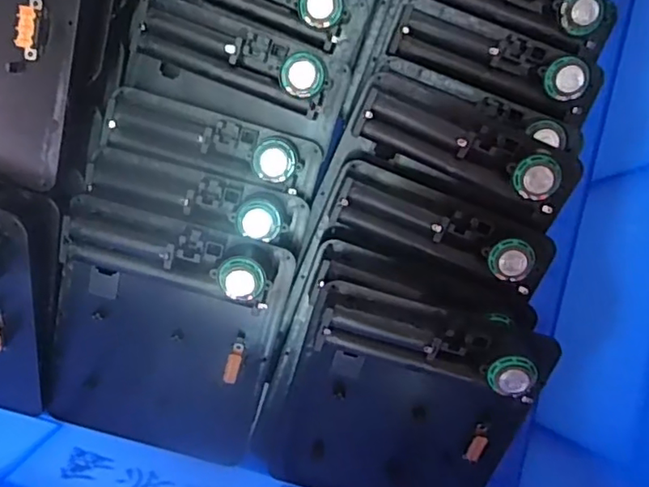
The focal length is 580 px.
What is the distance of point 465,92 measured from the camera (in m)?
0.293

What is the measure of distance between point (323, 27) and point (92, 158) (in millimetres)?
130

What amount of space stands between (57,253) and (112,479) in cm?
10.8

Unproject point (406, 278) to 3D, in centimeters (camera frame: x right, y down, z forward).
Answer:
(3.9, 1.7, 27.7)

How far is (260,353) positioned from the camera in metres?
0.292

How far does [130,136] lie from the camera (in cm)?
28.3

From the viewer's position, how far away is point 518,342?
0.852ft

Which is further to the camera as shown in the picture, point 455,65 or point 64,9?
point 455,65

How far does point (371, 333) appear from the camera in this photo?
0.835 feet

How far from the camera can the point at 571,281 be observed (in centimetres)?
32.7

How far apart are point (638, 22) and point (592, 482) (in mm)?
250

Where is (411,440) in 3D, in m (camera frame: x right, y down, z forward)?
(0.044, 0.101, 0.296)

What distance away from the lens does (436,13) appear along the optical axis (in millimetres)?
297

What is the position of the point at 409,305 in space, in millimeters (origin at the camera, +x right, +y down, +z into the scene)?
(38, 28, 262)

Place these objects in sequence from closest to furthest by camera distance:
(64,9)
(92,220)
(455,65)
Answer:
(64,9) < (92,220) < (455,65)

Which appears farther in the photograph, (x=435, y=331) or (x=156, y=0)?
(x=156, y=0)

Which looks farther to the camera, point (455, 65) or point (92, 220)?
point (455, 65)

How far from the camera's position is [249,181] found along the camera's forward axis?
11.21 inches

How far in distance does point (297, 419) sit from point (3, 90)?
0.208 metres

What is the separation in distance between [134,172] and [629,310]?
0.242 meters

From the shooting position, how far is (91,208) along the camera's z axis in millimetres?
267

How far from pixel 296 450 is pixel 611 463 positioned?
5.88 inches

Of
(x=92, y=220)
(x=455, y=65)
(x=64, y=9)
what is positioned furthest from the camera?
(x=455, y=65)
